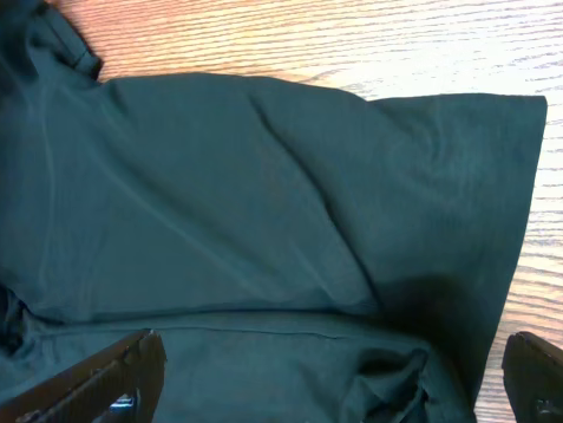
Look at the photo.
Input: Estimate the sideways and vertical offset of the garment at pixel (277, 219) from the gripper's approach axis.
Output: left 4.3 cm; down 5.7 cm
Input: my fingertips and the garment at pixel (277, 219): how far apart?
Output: 20.5 cm
